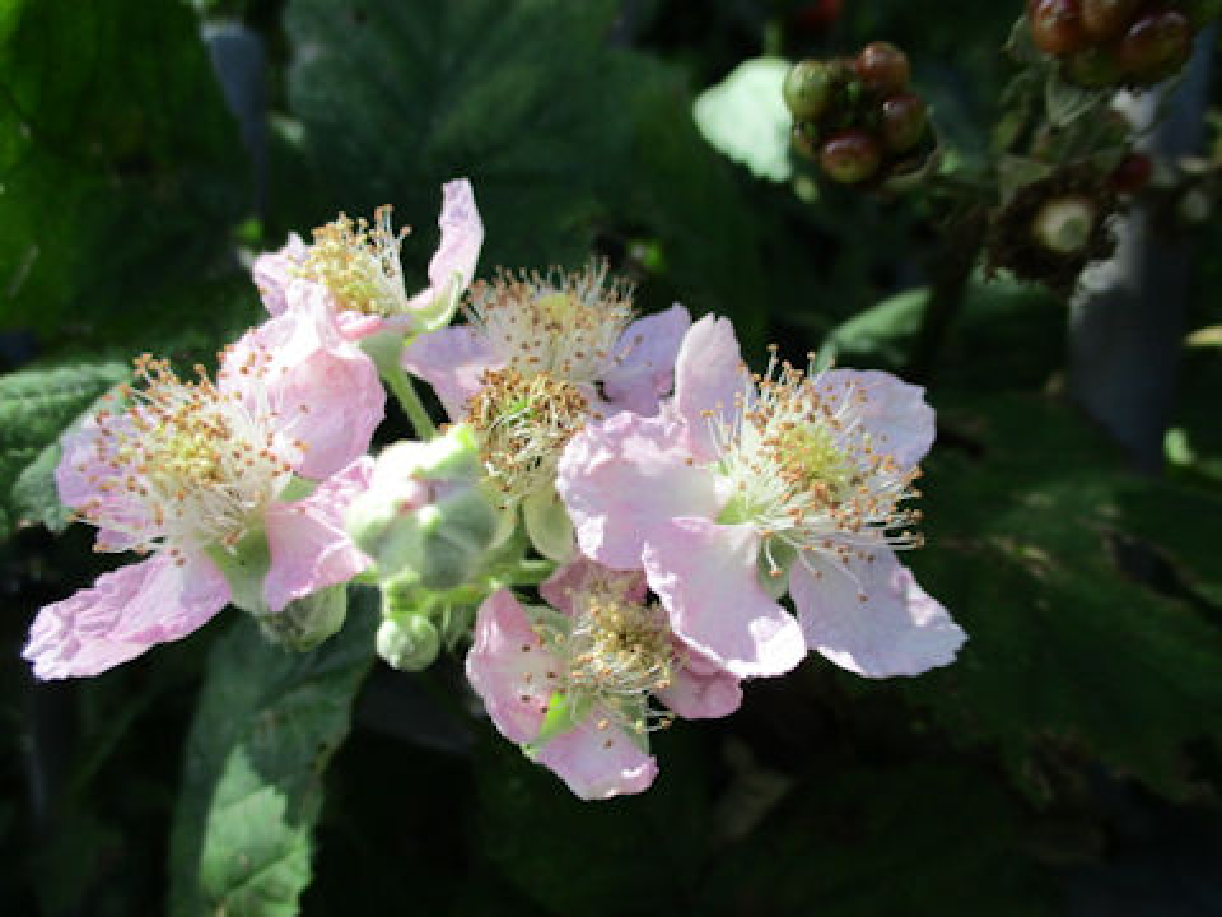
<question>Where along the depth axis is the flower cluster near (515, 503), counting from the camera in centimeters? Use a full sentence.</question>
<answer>Looking through the camera, the flower cluster near (515, 503) is about 13.4 cm away.</answer>
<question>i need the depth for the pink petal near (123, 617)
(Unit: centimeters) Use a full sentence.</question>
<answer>Looking through the camera, the pink petal near (123, 617) is about 13.3 cm away.</answer>
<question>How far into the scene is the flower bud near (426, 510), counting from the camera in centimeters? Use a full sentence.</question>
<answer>The flower bud near (426, 510) lies at roughly 12.1 cm from the camera.</answer>
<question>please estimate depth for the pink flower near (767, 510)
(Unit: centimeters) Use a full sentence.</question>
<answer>The camera sees the pink flower near (767, 510) at a depth of 13.8 cm.</answer>
